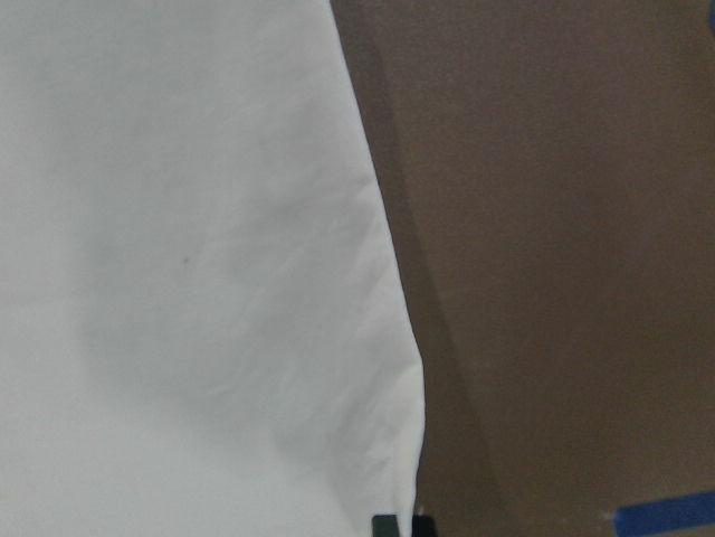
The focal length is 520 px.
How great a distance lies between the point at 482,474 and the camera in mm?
157

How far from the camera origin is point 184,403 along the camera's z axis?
161mm

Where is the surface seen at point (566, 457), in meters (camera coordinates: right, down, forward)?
(0.063, 0.057, 0.155)

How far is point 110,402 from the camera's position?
162mm

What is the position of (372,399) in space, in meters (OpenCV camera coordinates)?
(0.004, 0.040, 0.157)

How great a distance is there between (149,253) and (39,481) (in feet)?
0.268

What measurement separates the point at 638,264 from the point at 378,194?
8.0 centimetres

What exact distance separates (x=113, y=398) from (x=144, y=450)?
0.74 inches

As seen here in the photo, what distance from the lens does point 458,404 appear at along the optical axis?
15.7 cm

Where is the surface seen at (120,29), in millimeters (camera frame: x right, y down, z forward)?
(-73, -72, 158)

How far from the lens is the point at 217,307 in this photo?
160 millimetres

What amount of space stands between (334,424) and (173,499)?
0.057 m

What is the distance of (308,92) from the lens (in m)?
0.154

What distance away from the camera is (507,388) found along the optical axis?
15.6 cm

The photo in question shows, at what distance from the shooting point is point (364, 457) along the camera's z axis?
0.157 m

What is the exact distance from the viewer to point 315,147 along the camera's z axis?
15.5 cm

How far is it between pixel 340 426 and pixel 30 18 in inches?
6.27
